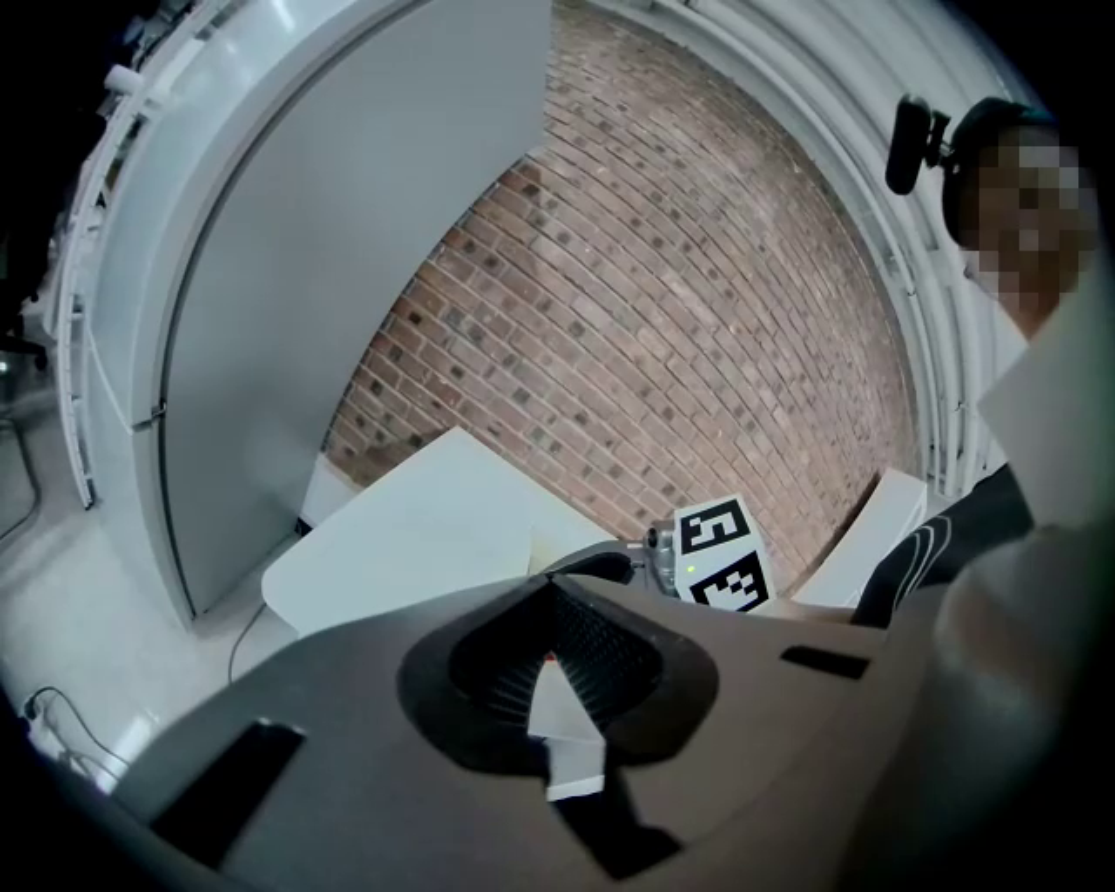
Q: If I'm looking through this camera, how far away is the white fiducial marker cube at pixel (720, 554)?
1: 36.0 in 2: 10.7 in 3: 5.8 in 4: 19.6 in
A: 3
